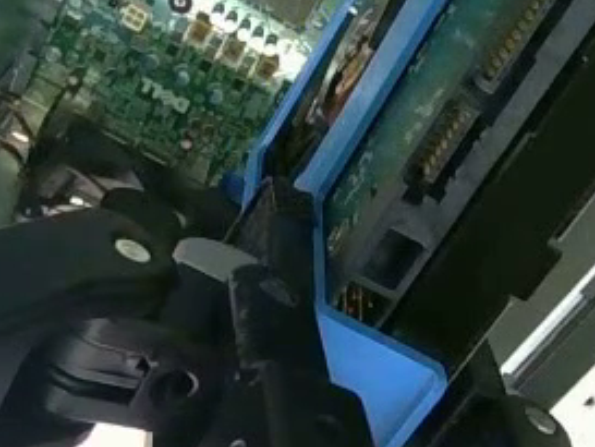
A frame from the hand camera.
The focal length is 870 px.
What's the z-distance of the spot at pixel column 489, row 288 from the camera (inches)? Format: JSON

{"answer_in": 4.8}

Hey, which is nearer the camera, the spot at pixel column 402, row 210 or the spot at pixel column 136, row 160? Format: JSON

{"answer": "spot at pixel column 402, row 210"}

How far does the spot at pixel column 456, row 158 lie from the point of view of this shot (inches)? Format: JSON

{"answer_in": 4.6}

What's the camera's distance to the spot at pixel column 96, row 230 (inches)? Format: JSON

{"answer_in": 4.2}

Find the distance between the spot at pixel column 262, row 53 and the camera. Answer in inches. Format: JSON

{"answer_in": 17.3}

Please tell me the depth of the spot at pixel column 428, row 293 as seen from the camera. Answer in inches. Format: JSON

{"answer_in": 4.9}

